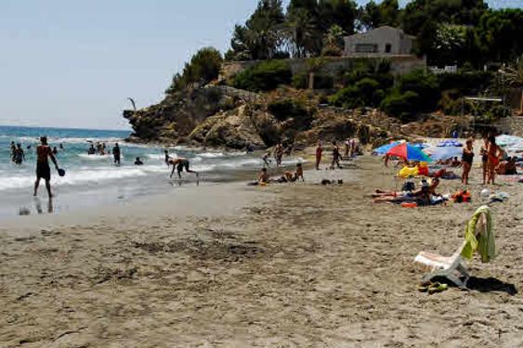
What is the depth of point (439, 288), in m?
6.070
